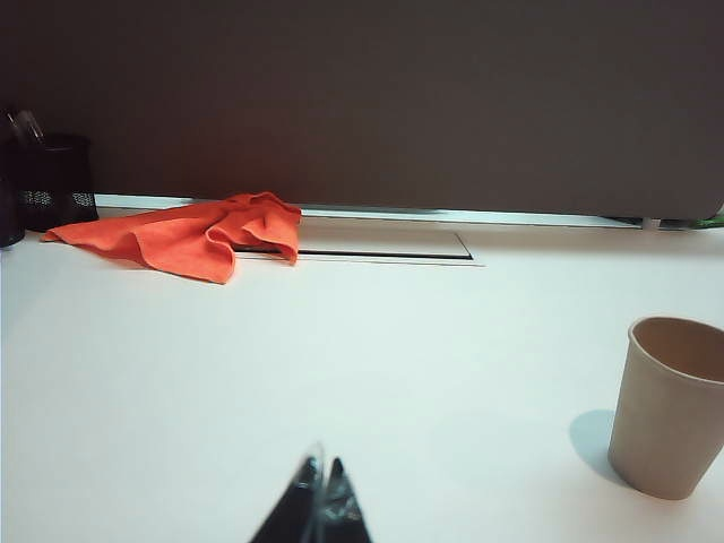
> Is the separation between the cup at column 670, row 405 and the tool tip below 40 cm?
yep
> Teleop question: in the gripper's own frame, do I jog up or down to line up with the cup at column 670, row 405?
down
